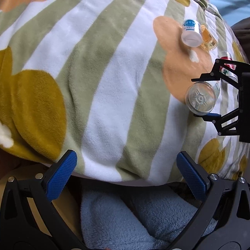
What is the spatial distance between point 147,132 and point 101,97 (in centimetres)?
10.4

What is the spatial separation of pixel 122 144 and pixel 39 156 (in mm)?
149

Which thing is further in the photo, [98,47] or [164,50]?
[164,50]

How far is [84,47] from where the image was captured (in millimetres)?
169

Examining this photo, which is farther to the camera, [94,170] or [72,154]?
[94,170]

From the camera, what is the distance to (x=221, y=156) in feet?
1.02

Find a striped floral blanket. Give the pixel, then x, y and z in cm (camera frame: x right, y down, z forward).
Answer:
[98, 86], at (-4.3, -6.2, 18.3)

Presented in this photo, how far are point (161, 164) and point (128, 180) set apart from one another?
0.250 feet

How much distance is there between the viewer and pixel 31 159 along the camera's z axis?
0.498 feet

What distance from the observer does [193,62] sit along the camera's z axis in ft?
0.85

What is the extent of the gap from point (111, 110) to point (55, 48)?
0.511 ft

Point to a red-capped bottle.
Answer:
[227,66]

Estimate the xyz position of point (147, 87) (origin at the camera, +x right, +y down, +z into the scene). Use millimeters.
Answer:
(43, -71, 213)

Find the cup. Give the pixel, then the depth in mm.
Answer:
(200, 99), 186 mm

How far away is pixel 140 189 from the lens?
35.6 cm

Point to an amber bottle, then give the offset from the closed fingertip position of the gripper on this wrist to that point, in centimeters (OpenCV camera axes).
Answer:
[209, 39], offset (27.6, -30.8, 10.5)

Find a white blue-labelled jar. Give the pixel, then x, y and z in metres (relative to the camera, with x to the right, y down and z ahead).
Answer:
(191, 33), at (0.176, -0.240, 0.203)

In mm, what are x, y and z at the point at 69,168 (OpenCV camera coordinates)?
(-51, 41, 97)

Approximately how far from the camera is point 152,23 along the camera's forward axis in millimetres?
216

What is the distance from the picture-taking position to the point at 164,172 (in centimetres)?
23.8

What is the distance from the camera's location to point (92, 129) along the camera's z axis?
7.20 inches

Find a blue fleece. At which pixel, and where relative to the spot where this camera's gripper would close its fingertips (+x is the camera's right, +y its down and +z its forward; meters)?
(127,217), offset (0.005, 0.220, 0.117)

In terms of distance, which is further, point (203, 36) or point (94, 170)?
point (203, 36)
